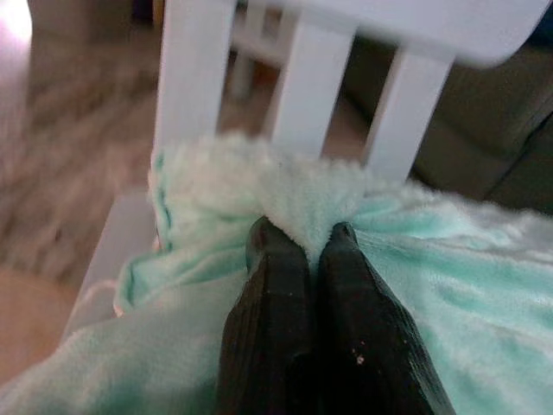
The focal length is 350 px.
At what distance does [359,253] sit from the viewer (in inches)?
2.96

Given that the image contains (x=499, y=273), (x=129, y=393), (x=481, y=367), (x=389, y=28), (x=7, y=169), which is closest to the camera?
(x=129, y=393)

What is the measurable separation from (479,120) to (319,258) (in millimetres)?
958

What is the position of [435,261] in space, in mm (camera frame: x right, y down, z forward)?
(48, 17, 107)

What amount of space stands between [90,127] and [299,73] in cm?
80.9

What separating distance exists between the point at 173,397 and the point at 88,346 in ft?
0.081

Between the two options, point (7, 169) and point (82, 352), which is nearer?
point (82, 352)

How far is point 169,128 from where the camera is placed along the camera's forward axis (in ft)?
0.874

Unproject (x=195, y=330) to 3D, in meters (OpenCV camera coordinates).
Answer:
(-0.019, 0.028, 0.080)

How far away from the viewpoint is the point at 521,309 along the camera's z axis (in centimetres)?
10.6

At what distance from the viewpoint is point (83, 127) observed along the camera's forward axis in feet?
2.934

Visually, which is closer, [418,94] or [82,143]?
[418,94]

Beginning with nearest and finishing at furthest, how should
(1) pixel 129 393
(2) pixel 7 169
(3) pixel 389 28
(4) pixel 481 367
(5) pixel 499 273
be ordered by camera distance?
(1) pixel 129 393, (4) pixel 481 367, (5) pixel 499 273, (3) pixel 389 28, (2) pixel 7 169

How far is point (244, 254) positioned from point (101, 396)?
4.9 centimetres

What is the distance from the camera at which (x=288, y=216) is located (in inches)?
3.34

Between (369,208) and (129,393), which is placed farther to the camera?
(369,208)

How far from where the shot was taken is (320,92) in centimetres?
28.0

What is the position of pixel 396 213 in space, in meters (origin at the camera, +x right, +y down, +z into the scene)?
(0.041, 0.003, 0.123)

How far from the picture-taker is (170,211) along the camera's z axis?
131 millimetres

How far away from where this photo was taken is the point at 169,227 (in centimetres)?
12.8

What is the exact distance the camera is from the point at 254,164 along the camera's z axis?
0.125 m

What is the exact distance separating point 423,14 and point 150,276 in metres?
0.269

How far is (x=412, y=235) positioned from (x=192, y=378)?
8.5 centimetres
